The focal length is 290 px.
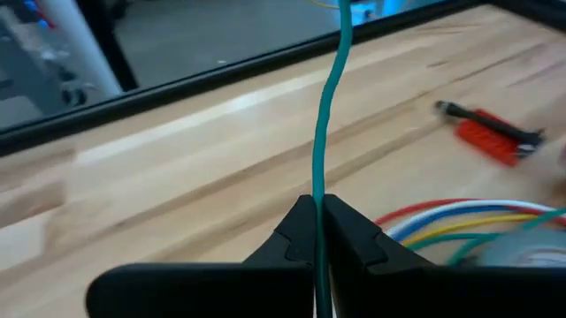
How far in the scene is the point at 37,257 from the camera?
0.23m

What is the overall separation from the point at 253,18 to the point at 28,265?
248.7 centimetres

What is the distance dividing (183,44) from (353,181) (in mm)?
2177

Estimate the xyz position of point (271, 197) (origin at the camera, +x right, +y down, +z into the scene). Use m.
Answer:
(-0.014, 0.033, 0.265)

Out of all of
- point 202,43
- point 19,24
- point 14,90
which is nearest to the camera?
point 14,90

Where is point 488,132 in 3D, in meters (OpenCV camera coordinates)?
(0.213, -0.030, 0.297)

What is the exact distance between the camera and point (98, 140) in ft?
1.03

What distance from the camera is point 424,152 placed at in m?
0.30

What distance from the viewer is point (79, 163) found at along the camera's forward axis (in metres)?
0.29

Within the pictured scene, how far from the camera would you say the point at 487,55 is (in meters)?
0.42

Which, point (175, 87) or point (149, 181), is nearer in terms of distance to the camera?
point (149, 181)

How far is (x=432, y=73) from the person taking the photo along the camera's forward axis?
1.289ft

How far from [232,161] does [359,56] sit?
0.26 meters

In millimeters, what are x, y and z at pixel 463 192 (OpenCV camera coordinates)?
(167, 28, 267)

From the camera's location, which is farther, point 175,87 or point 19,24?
point 19,24

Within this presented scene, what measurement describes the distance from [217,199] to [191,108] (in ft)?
0.46

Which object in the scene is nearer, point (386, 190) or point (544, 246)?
point (544, 246)

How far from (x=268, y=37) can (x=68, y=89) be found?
132.8 centimetres

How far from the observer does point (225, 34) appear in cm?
218.0

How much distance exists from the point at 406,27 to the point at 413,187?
335mm

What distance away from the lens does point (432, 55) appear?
424 mm

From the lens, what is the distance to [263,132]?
322mm

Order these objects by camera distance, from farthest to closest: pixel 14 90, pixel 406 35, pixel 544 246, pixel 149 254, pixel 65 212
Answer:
1. pixel 14 90
2. pixel 406 35
3. pixel 65 212
4. pixel 149 254
5. pixel 544 246
